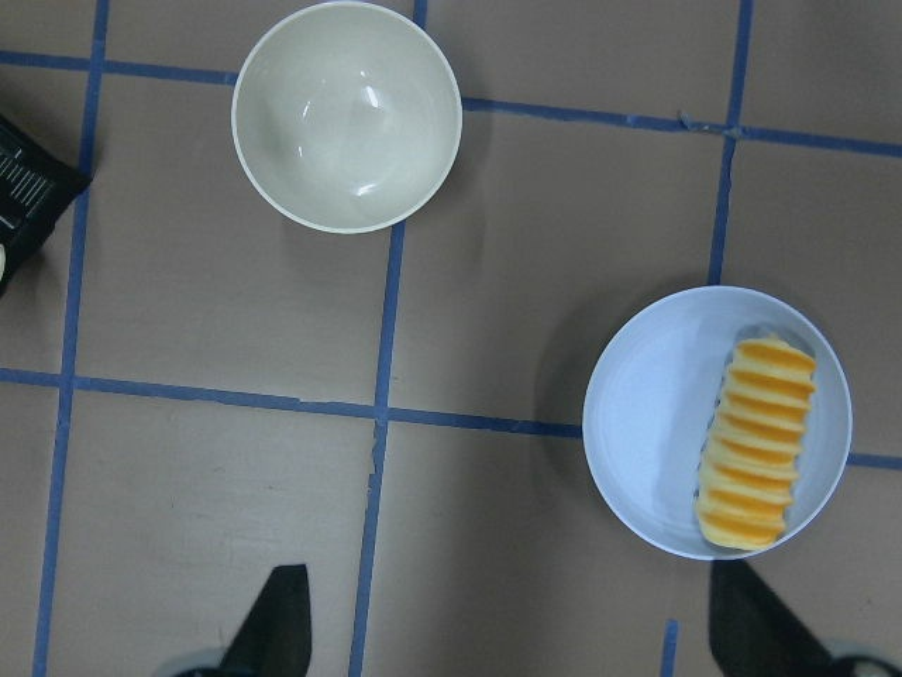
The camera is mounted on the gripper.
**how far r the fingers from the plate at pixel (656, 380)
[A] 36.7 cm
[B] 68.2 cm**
A

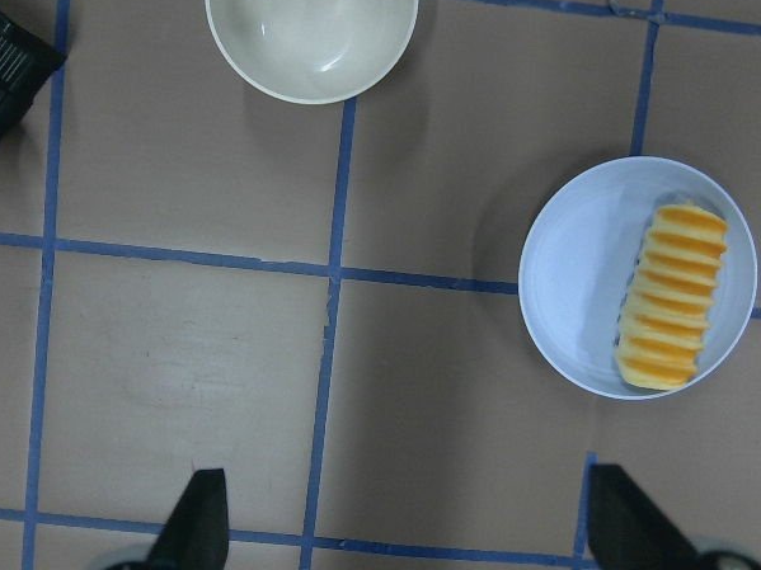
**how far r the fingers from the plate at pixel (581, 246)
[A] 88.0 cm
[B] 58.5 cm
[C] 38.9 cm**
C

